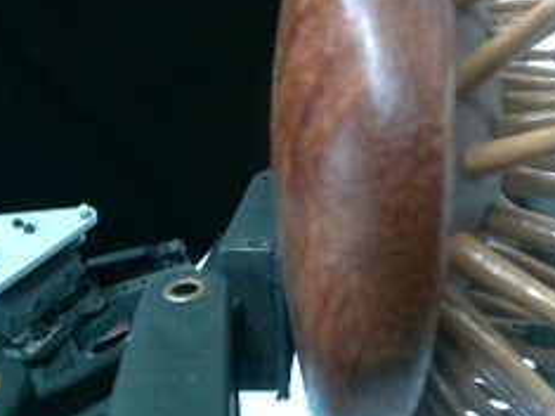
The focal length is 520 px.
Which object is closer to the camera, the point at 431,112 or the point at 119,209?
the point at 431,112

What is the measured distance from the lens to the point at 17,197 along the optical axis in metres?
1.177

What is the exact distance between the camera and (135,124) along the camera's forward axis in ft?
4.023

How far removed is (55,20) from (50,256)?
0.955 meters

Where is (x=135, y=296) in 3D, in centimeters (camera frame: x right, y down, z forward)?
(-7.6, 4.8, 30.0)

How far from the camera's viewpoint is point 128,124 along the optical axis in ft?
4.002

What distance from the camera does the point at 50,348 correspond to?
0.279m

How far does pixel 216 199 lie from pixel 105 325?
1.074 meters

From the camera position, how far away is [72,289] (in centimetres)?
29.6

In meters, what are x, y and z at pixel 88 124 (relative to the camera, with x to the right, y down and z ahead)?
(-0.408, -0.186, 1.185)

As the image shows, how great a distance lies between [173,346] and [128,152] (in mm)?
1226

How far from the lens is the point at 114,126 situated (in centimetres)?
120.9

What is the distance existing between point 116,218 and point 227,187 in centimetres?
27.3

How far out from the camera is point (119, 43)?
1148 mm

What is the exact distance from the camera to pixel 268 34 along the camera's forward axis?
1267 mm

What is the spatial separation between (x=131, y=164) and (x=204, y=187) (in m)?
0.185

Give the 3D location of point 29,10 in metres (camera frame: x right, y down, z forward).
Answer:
(-0.478, -0.386, 1.053)

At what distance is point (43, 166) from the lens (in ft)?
3.868

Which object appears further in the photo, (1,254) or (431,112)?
(1,254)

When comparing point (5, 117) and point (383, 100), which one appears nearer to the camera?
point (383, 100)

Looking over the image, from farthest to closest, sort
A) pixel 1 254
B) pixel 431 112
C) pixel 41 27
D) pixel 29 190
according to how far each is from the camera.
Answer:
pixel 29 190 → pixel 41 27 → pixel 1 254 → pixel 431 112

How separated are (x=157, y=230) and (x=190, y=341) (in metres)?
1.283

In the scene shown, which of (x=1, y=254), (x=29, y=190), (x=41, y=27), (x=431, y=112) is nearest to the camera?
(x=431, y=112)
